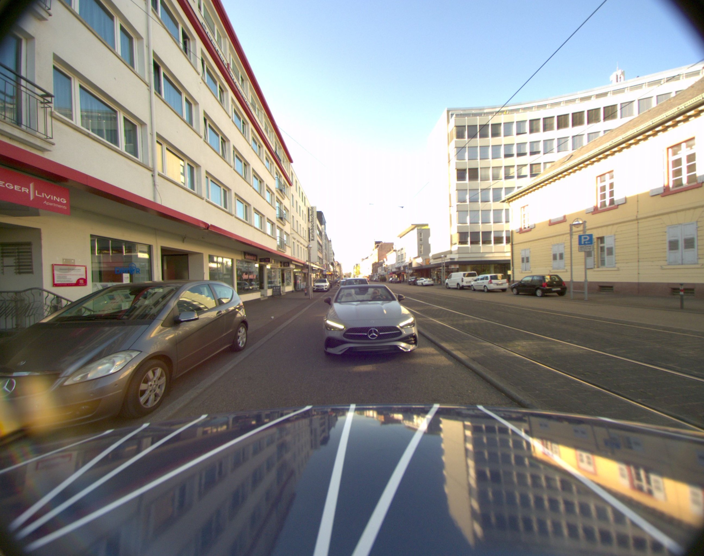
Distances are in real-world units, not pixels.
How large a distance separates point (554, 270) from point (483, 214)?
2006 centimetres

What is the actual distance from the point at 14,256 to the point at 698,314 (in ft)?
65.2

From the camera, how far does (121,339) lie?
2925 millimetres

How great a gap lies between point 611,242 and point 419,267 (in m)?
35.3

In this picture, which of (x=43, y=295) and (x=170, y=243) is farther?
(x=170, y=243)

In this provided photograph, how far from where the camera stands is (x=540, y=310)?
36.5 feet

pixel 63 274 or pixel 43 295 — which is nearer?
pixel 43 295

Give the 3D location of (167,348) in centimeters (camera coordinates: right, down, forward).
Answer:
(-246, 89, 328)

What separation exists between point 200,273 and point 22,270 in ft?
19.8

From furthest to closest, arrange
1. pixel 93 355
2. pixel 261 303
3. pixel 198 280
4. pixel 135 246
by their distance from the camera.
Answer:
1. pixel 261 303
2. pixel 198 280
3. pixel 135 246
4. pixel 93 355

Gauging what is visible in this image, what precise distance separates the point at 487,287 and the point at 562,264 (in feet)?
17.6

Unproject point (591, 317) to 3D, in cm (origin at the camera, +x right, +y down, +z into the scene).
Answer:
(881, 136, 915)

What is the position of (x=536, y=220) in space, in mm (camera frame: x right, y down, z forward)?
(15843, -5217, 21445)

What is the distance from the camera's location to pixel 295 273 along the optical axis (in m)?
36.1

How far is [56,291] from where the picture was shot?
5.49 meters

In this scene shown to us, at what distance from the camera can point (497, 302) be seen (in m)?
14.8

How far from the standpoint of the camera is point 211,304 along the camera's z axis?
4.60m

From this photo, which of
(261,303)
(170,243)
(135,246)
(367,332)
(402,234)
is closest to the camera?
(367,332)

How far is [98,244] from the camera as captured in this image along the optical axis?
21.4ft

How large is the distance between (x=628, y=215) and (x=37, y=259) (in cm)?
2482

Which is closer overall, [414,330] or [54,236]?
[414,330]

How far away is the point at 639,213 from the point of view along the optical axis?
45.7ft

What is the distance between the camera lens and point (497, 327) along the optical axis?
745 centimetres
